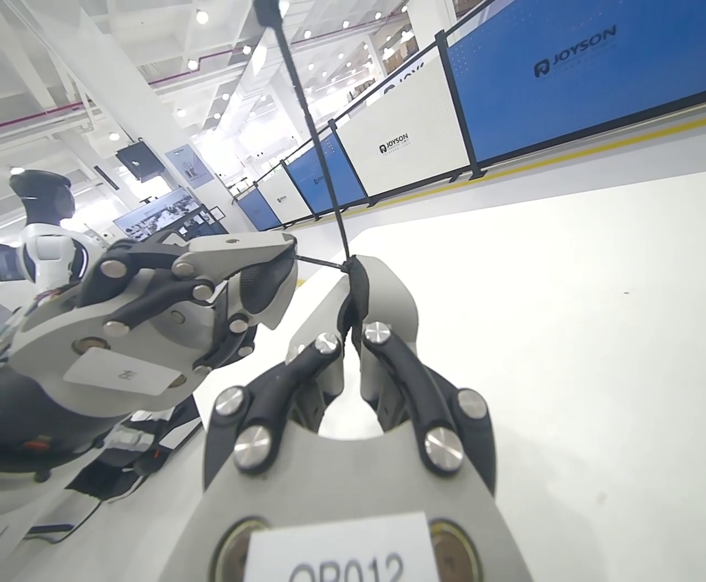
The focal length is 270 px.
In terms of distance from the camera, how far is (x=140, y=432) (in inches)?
49.86

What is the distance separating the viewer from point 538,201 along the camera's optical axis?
1.363 ft

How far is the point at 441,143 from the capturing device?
7.369 ft

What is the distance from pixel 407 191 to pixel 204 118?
20.323 ft

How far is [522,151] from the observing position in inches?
77.23

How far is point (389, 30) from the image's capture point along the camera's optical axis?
20.828 feet

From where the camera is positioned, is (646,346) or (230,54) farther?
(230,54)

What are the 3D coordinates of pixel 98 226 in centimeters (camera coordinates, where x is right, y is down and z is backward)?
(-458.4, -91.7, -428.7)

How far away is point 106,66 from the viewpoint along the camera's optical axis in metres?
3.62

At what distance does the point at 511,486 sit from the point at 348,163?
3.17m

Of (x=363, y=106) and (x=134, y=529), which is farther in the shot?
(x=363, y=106)

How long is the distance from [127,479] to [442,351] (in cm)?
211.3

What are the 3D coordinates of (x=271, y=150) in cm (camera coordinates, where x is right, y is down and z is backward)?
(-224.0, -336.3, -643.2)

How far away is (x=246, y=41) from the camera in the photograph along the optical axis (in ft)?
19.18

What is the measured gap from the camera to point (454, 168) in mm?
2330

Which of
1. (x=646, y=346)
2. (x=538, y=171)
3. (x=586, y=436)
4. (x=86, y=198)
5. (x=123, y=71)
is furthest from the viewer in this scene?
(x=86, y=198)

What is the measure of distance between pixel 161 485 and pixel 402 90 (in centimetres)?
319.9
